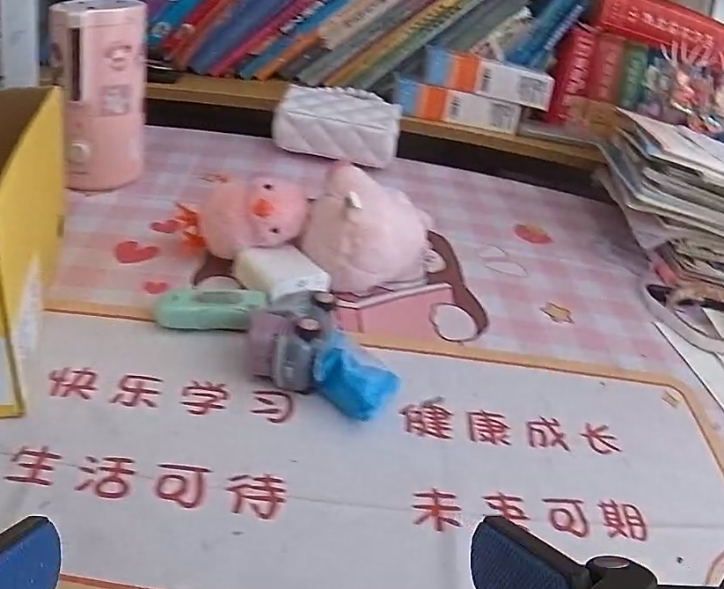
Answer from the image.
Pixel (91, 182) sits 20.8 in from the camera.
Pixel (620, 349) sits 18.3 in from the camera.
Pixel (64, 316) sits 14.9 in from the camera.
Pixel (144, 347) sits 14.5 in from the camera.
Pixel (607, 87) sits 31.9 in from the camera.
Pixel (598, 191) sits 29.5 in from the camera.
